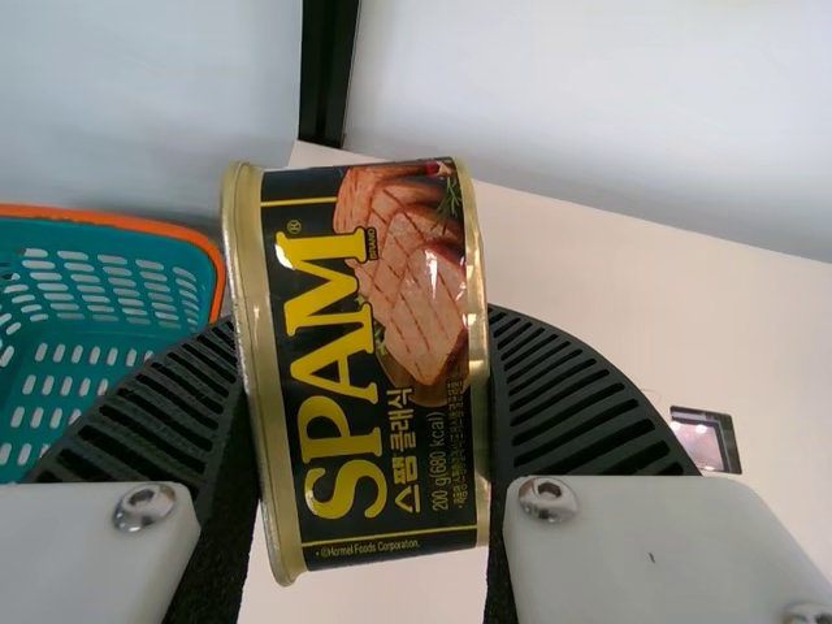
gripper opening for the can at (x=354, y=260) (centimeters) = 4.6
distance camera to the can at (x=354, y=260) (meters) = 0.093
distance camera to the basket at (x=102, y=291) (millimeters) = 518
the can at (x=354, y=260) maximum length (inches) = 3.1
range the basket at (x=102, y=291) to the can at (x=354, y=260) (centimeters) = 52.7
